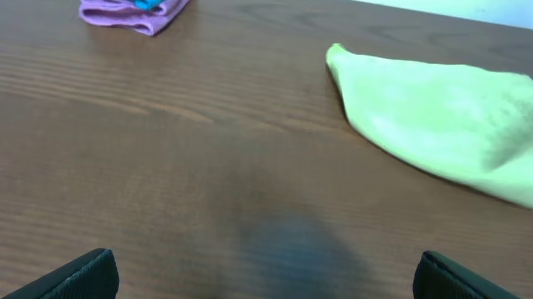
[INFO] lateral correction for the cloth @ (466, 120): right
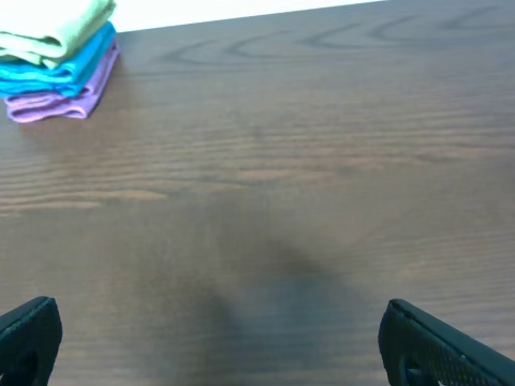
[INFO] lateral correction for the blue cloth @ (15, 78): left
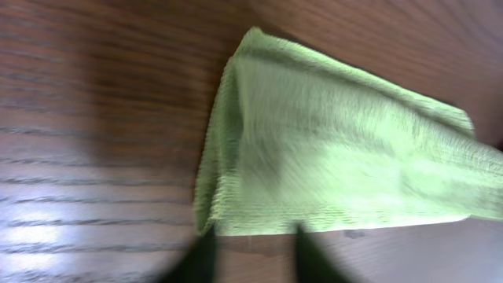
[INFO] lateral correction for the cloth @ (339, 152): right
